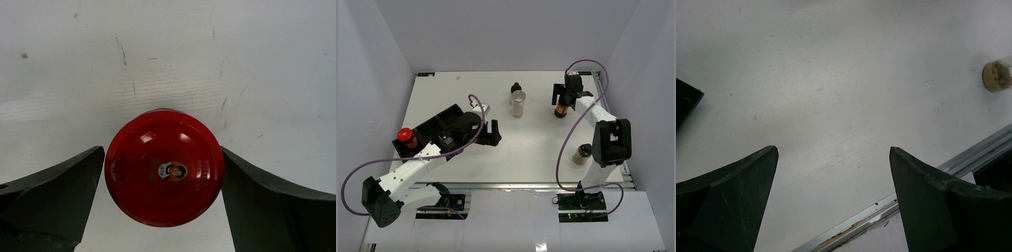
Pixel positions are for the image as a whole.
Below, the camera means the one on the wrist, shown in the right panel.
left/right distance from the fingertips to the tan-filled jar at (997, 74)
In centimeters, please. right by 30.8 centimeters
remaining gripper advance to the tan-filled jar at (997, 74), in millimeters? 249 millimeters
